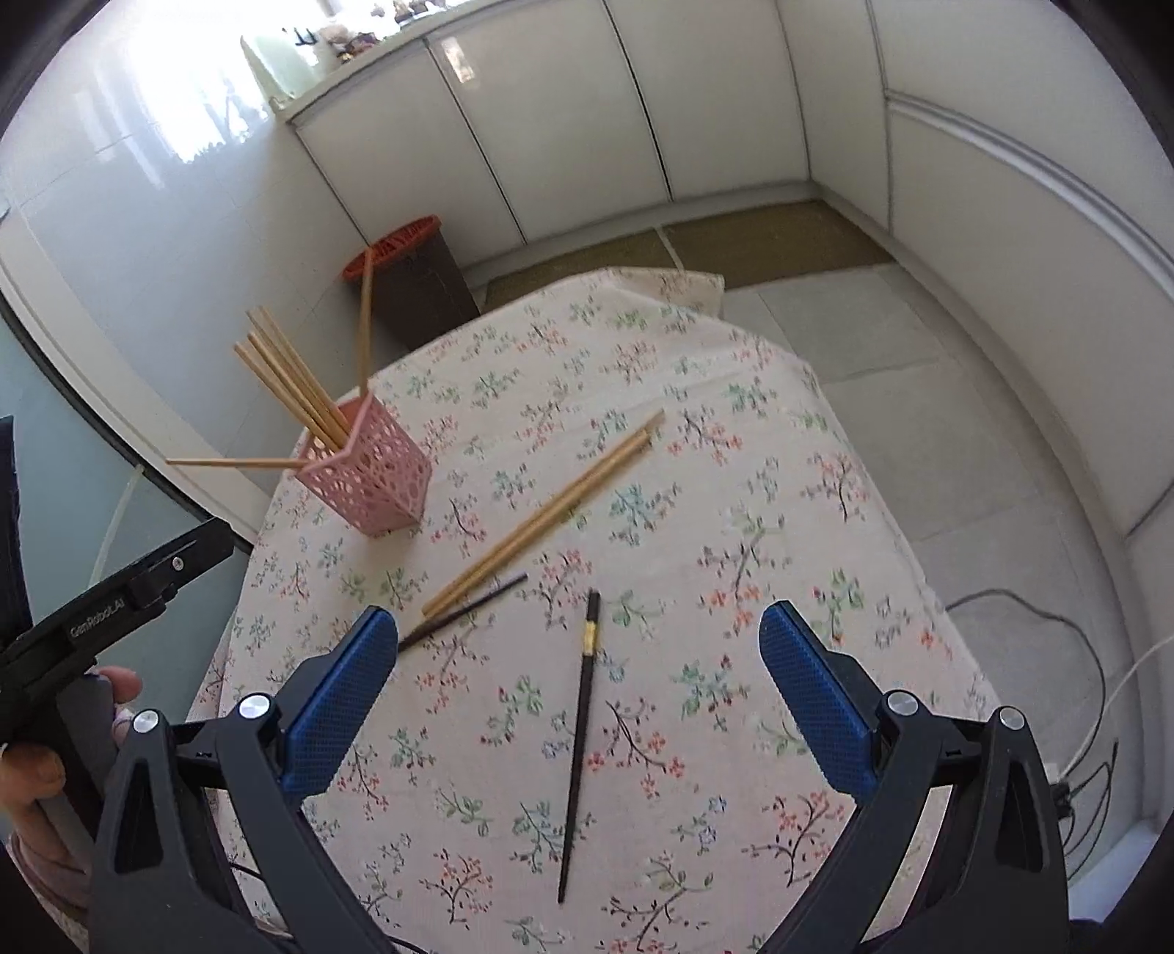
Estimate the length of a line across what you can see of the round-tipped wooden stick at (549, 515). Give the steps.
Physical size ~ 22.0 cm
Edges: (425, 618), (651, 432)
Apparent size = sqrt((651 - 425)**2 + (618 - 432)**2) = 293 px
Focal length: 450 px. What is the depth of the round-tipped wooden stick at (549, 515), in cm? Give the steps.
Distance from the camera = focal length * physical size / apparent size = 450 * 22.0 / 293 = 33.8 cm
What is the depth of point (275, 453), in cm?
67.0
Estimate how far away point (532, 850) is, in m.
0.198
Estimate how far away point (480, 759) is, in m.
0.242
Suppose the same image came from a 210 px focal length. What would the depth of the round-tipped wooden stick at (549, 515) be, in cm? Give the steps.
Distance from the camera = focal length * physical size / apparent size = 210 * 22.0 / 293 = 15.8 cm
